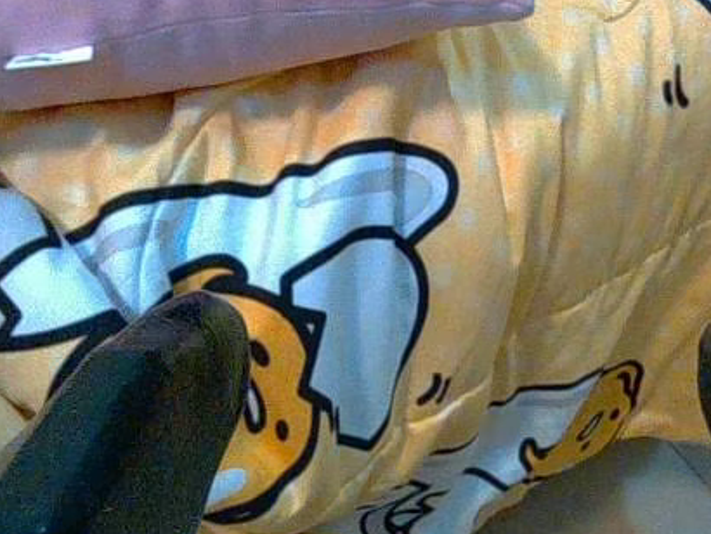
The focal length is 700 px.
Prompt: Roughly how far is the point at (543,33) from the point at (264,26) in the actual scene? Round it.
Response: 16 cm

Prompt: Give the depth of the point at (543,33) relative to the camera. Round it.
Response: 36 cm

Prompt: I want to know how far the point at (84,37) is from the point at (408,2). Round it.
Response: 12 cm

